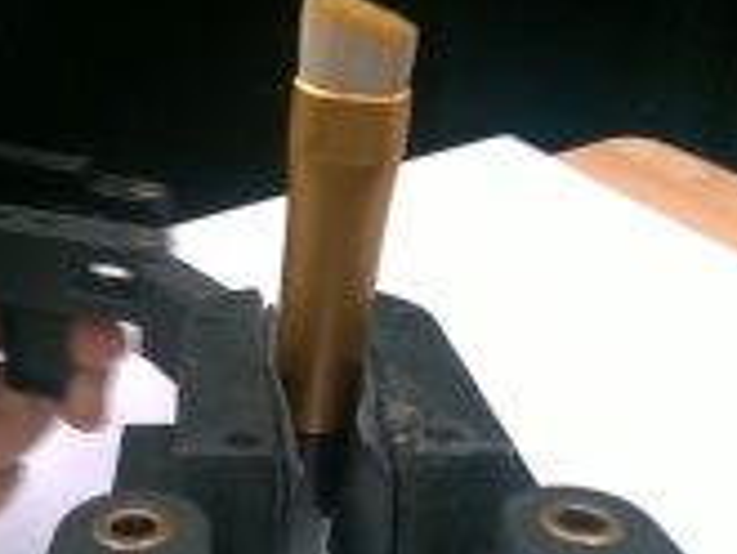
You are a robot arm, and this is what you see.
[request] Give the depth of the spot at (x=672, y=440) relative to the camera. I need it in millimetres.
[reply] 382mm.
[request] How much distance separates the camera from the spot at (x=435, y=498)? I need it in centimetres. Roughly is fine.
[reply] 8cm.
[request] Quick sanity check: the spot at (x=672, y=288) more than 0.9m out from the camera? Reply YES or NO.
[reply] NO.
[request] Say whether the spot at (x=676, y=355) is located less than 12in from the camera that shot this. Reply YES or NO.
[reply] NO.
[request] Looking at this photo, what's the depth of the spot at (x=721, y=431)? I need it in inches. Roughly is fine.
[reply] 15in.
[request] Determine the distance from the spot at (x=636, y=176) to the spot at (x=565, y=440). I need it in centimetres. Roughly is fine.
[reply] 30cm.
